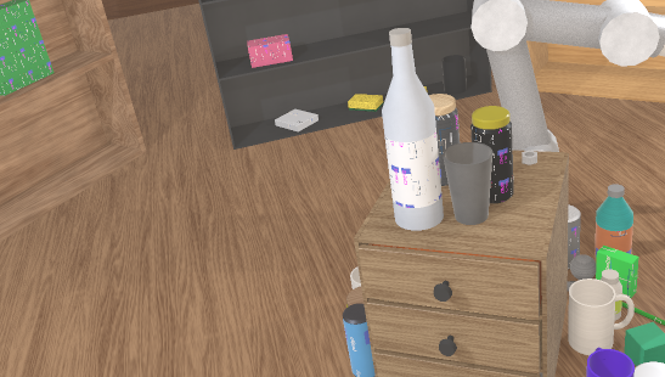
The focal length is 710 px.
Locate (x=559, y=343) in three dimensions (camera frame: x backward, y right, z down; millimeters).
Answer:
(-1265, 407, 277)

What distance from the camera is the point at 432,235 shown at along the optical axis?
106.0 centimetres

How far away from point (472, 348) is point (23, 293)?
108.9cm

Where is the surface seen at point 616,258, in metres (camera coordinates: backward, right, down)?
(-1.321, 0.535, 0.132)

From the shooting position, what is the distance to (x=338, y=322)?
4.640 ft

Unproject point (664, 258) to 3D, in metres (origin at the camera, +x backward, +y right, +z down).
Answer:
(-1.432, 0.679, 0.143)

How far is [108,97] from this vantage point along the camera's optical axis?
2.21 meters

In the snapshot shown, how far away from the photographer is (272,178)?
1.99 m

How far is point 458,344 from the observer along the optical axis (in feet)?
3.60

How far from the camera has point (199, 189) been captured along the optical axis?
1.99 m

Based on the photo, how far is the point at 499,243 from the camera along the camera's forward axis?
101.6 centimetres

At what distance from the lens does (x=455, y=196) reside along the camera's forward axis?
1.05 meters

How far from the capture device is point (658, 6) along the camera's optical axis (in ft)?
7.05

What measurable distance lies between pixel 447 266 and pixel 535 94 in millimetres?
594
